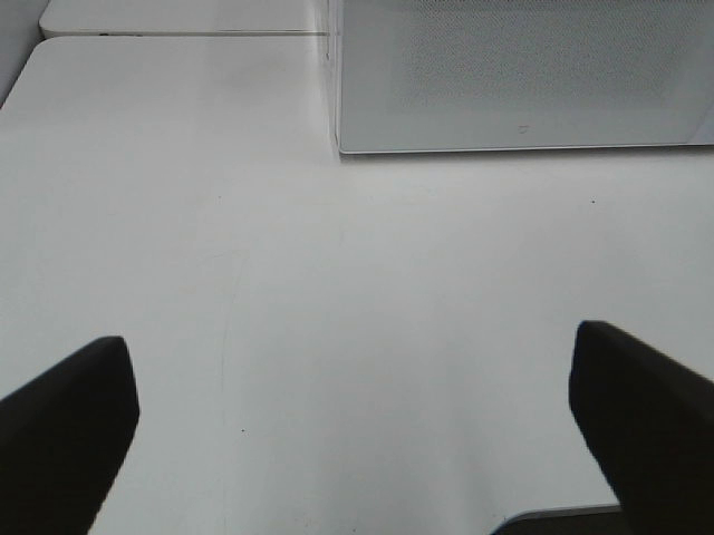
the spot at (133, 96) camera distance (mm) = 597
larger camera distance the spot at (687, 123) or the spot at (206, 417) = spot at (687, 123)
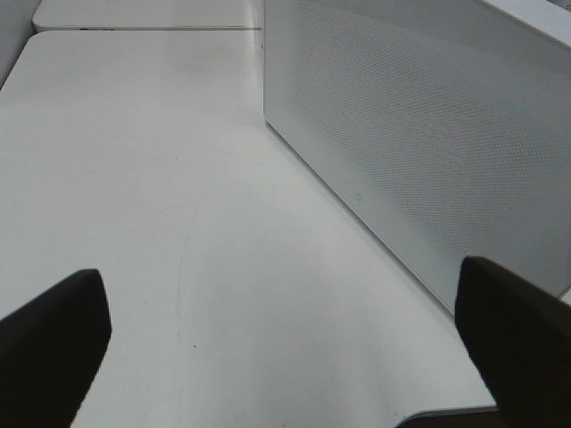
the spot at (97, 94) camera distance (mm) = 575
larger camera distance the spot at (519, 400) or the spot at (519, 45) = spot at (519, 45)
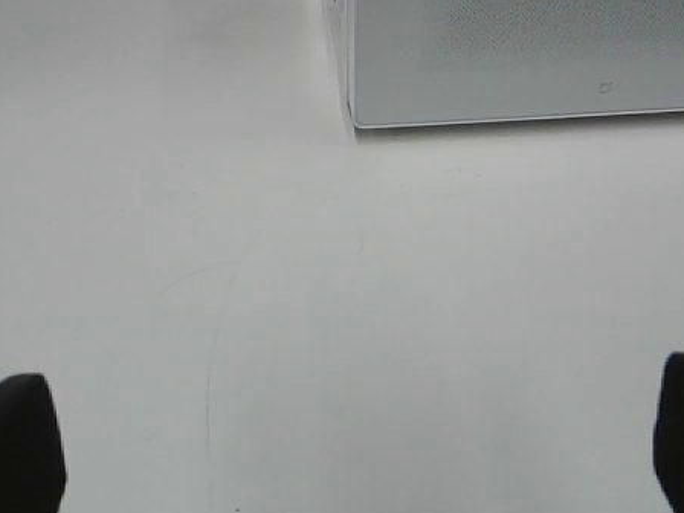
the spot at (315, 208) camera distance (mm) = 498
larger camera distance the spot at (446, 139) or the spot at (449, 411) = spot at (446, 139)
